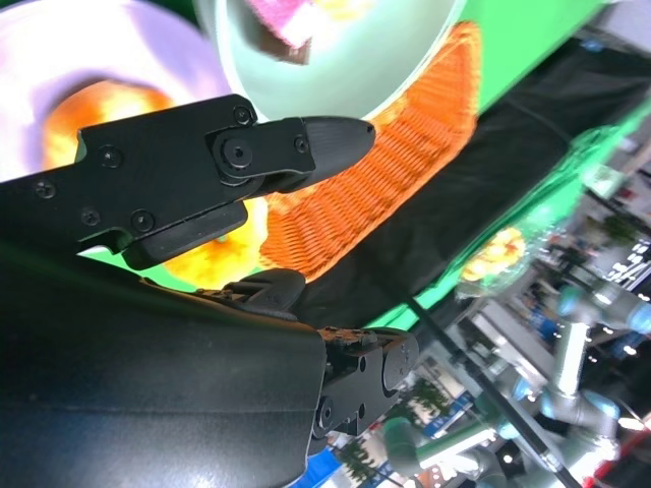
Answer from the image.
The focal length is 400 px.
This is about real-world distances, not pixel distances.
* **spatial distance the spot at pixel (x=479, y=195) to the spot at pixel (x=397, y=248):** 23.5 cm
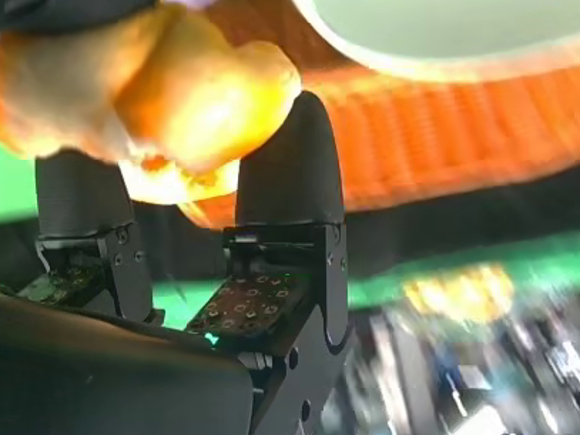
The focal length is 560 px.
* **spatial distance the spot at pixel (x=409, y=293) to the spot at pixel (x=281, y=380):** 94.3 cm
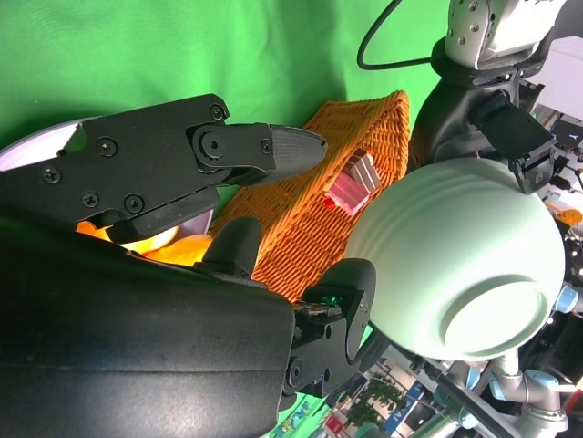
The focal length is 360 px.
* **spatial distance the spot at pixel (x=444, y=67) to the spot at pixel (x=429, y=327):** 20.5 cm
